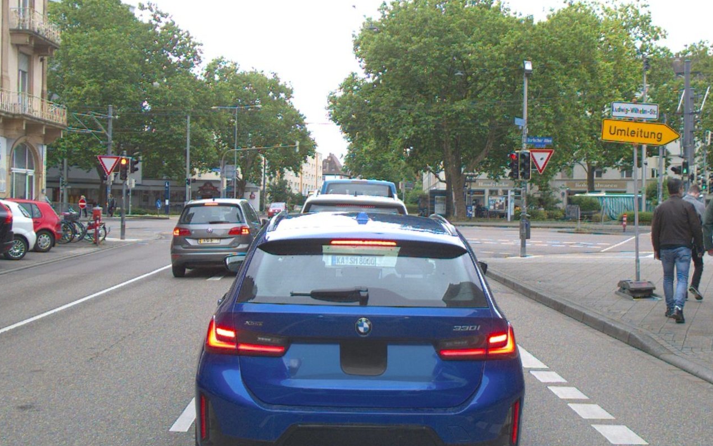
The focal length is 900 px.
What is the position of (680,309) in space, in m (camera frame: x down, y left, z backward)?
(1.02, -4.02, -11.15)

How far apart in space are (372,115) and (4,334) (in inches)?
2391

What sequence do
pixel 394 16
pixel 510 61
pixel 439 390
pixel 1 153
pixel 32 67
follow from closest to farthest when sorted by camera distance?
pixel 439 390, pixel 1 153, pixel 32 67, pixel 510 61, pixel 394 16

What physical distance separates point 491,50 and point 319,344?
64.2 m

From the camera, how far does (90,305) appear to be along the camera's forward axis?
543 inches

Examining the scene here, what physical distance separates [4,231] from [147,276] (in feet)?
13.0

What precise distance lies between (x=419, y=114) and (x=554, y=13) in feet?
43.9

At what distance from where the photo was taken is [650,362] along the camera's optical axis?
922 cm

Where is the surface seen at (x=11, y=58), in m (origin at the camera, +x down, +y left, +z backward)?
(-6.76, 14.86, -39.04)

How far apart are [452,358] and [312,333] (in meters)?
0.69

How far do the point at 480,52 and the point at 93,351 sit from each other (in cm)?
6018

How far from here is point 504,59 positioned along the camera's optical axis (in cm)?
6807

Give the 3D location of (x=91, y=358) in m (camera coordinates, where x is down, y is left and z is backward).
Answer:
(1.28, 2.64, -9.07)

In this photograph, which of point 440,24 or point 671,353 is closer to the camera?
point 671,353

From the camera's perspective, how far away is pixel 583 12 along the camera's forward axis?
73576mm

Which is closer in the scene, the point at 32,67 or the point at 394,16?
the point at 32,67

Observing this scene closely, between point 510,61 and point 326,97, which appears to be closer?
point 510,61

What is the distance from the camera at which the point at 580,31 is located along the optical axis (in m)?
69.3

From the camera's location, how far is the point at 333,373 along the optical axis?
4.34 meters

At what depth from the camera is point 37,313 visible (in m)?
12.9

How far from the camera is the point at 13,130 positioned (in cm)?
3827

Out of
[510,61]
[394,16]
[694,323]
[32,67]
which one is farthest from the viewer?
[394,16]

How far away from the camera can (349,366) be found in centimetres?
430
